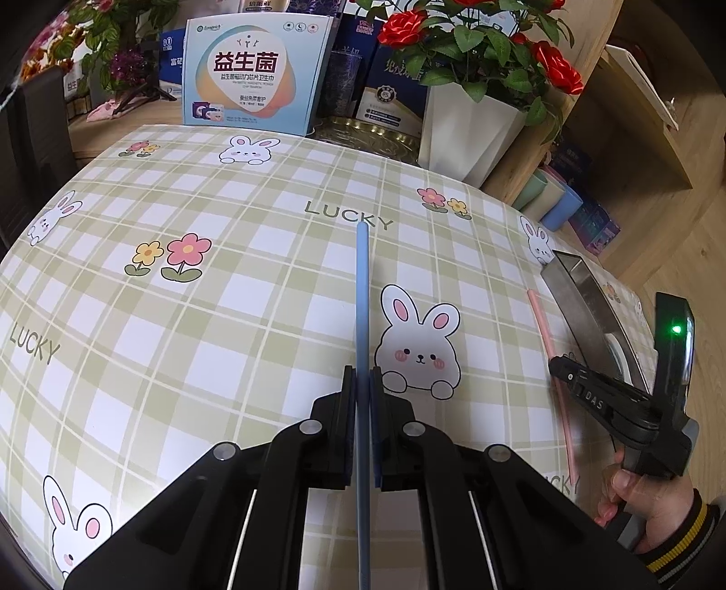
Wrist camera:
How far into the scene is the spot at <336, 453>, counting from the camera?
0.069 m
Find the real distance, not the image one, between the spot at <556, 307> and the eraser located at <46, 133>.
not in frame
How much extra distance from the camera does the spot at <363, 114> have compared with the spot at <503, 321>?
0.295 m
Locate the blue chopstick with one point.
<362, 291>
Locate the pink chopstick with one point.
<540, 318>
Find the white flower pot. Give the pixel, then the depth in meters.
<468, 132>, 0.334 m
